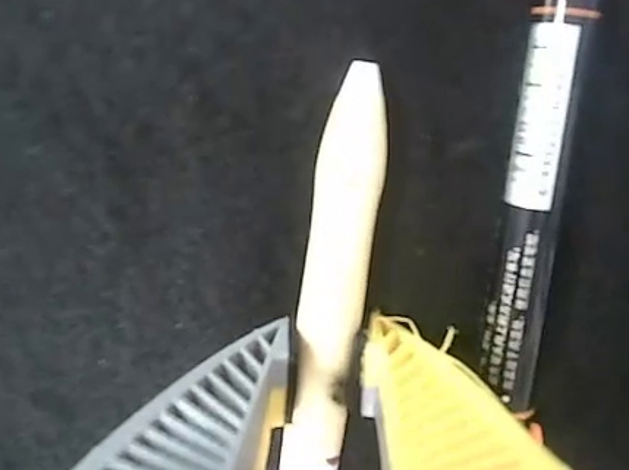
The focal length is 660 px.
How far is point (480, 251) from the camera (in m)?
0.113
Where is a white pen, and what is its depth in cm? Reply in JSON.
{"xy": [354, 147], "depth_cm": 10.8}
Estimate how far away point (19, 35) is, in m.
0.108
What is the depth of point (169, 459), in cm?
8.9
